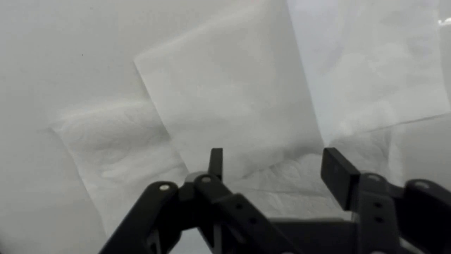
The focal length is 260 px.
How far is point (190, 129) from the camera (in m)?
0.214
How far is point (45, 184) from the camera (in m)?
0.223
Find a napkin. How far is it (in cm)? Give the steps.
Pixel: (225, 88)
Edge pixels: (206, 21), (255, 170)
Apparent size = √((255 - 206)² + (170 - 21)²) = 157 px
True size ≈ 13.0 cm
Distance from the camera = focal length × true size / apparent size = 260 × 13.0 / 157 = 21.5 cm
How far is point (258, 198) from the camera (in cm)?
24.4
